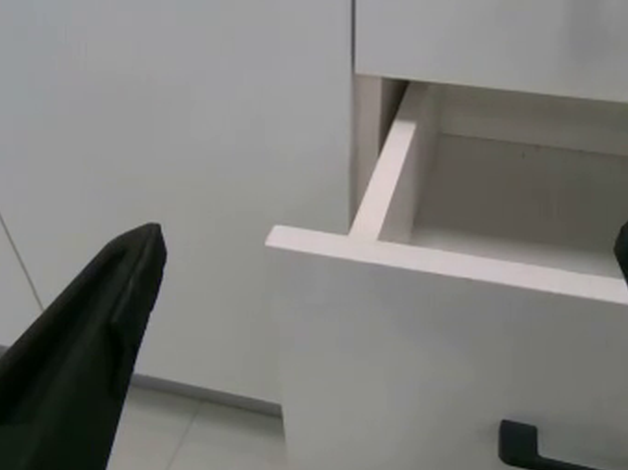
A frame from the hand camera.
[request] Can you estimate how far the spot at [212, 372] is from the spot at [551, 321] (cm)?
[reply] 50.6 centimetres
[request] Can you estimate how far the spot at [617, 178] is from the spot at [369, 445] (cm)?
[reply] 42.2 centimetres
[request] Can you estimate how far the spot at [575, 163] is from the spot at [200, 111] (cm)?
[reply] 39.6 centimetres
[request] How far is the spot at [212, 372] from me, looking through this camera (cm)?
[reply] 70.6 centimetres
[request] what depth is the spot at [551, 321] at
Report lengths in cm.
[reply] 27.2 centimetres
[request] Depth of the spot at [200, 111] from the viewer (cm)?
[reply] 50.9 centimetres
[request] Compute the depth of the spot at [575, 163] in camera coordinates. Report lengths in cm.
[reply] 64.2 centimetres
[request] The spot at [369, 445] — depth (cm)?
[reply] 37.8 centimetres
